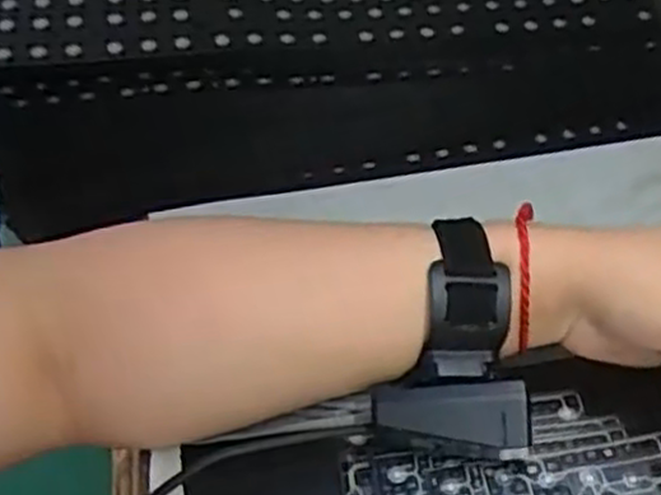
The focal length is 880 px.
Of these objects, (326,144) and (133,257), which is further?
(326,144)

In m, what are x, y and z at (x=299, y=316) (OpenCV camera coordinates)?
(-0.012, 0.029, 0.376)

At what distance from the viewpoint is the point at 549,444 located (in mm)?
397

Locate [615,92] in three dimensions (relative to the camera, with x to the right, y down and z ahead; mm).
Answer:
(187, -102, 565)

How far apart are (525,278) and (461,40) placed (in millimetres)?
232

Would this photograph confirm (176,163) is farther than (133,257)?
Yes

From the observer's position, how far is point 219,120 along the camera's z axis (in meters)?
0.548

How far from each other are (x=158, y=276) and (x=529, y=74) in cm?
29.8

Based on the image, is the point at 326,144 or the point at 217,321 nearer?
the point at 217,321

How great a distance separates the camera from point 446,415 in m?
0.378

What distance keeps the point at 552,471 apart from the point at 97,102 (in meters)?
0.336

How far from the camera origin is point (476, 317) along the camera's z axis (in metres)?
0.373

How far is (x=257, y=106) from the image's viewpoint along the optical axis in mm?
548

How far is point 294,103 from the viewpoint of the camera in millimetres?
551

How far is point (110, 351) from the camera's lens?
380 millimetres

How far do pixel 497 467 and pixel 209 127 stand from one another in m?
0.277

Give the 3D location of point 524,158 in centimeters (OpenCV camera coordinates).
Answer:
(12.4, -5.7, 55.5)

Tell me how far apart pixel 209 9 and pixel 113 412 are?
26.6 cm

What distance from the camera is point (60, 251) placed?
1.286ft

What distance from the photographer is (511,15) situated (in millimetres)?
569

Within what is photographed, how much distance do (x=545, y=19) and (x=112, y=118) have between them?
275 mm
